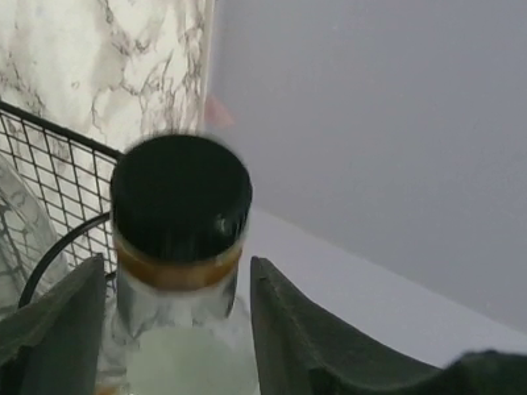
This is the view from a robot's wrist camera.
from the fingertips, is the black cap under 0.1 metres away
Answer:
yes
